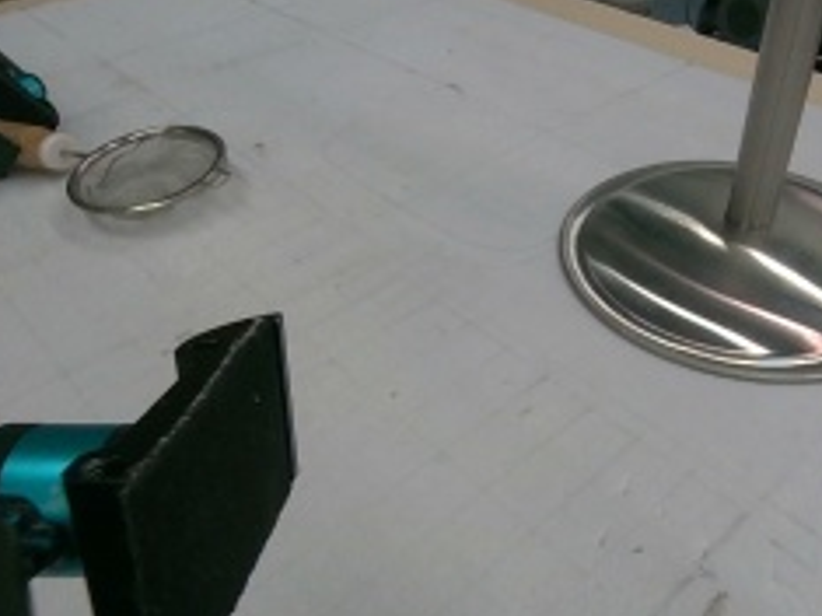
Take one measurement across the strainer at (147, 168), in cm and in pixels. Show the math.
Real size ~ 7.3 cm
Edges: (75, 202), (218, 136)
Size in the image = sqrt((218 - 75)**2 + (202 - 136)**2) = 157 px
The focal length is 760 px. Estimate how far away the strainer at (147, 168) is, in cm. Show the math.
Depth = focal length * real size / size in the image = 760 * 7.3 / 157 = 35.3 cm
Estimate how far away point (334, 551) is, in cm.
21.3
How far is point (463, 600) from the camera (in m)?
0.201
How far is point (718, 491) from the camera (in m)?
0.226
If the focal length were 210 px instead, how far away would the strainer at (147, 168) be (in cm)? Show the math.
Depth = focal length * real size / size in the image = 210 * 7.3 / 157 = 9.8 cm
